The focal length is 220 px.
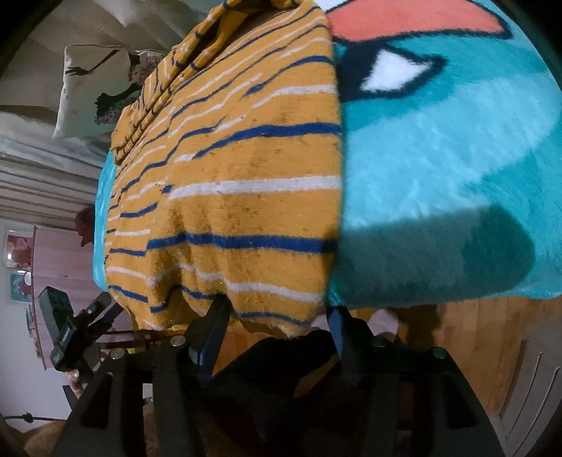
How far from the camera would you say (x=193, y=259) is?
0.103 meters

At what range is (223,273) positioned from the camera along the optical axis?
93 mm

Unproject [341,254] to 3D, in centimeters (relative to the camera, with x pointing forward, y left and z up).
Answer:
(8.2, -2.6, -0.5)

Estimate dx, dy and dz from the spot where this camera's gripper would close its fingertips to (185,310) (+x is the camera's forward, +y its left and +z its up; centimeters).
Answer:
(0.7, 6.5, -1.2)

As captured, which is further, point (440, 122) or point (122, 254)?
point (122, 254)

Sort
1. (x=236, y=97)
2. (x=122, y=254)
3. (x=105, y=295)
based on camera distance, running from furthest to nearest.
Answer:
(x=105, y=295), (x=122, y=254), (x=236, y=97)

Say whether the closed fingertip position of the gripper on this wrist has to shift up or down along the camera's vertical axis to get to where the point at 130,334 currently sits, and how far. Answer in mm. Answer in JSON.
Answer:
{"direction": "down", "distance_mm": 830}

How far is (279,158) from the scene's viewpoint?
0.074 metres

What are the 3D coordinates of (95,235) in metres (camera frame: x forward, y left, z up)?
(0.476, 0.541, 0.016)

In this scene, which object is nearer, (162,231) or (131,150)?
(162,231)

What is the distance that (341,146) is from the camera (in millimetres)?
72

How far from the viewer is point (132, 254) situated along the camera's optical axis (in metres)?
0.158

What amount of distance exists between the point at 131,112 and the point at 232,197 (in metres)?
0.406

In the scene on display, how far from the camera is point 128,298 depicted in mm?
158

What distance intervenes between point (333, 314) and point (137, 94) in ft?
2.097

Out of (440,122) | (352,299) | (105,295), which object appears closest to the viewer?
(440,122)

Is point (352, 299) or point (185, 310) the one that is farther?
point (185, 310)

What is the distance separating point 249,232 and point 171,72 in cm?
22.6

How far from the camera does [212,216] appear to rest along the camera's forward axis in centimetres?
8.1

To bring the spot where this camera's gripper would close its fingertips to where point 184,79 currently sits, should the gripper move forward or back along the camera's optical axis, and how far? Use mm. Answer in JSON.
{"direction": "forward", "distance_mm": 35}

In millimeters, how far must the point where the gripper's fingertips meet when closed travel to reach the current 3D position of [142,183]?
166

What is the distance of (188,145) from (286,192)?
0.317 ft

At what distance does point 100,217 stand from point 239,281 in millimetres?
565

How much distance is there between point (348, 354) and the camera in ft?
0.232

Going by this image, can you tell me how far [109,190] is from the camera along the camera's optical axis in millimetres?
382

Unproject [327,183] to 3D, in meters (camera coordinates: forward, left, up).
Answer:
(0.072, -0.018, 0.020)

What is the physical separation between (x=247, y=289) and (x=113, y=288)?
0.619 feet
